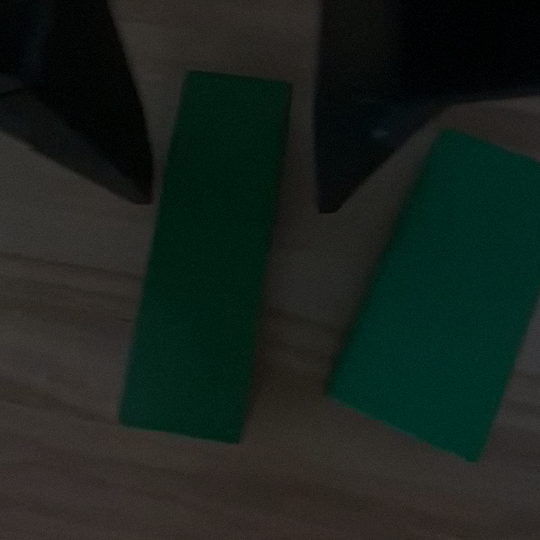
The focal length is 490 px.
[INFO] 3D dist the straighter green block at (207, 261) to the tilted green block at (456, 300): 1.9 inches
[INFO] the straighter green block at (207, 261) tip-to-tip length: 2.8 inches
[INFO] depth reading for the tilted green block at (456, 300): 3.6 inches
